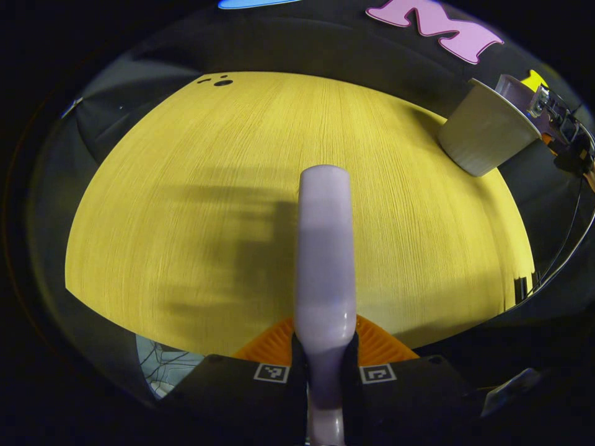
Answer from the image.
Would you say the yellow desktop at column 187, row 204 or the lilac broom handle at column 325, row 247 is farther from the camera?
The yellow desktop

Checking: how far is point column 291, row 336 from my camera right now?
10.4 centimetres

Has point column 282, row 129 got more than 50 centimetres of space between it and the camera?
No

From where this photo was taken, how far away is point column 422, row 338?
18.2 centimetres

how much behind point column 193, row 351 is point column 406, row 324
3.4 centimetres

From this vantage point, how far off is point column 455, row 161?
32.8 centimetres

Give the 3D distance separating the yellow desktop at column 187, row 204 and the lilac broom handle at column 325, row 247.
20.6 centimetres

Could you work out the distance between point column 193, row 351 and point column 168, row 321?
4.9 centimetres

